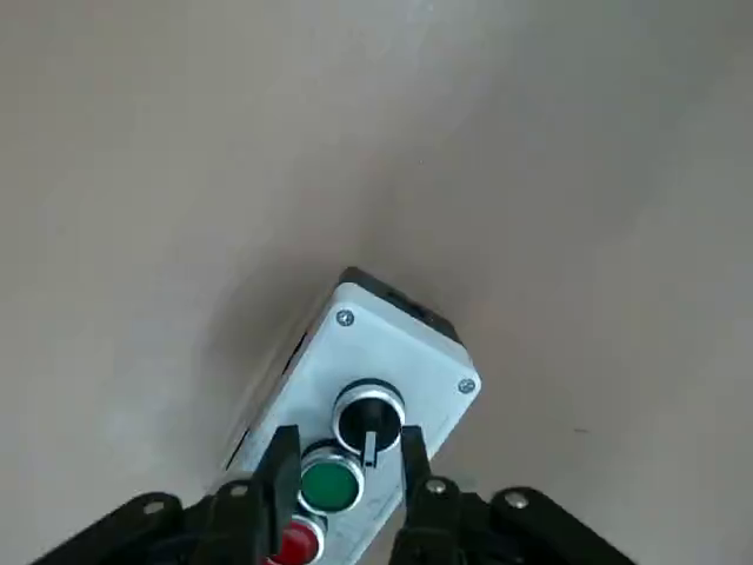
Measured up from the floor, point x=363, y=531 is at 0.067 metres.
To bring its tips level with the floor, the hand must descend 0.097 metres.
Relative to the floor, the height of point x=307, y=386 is 0.067 metres.
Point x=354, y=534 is 0.067 metres above the floor.
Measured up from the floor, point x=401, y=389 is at 0.067 metres.
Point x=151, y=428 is 0.000 metres above the floor.
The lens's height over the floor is 0.235 metres.
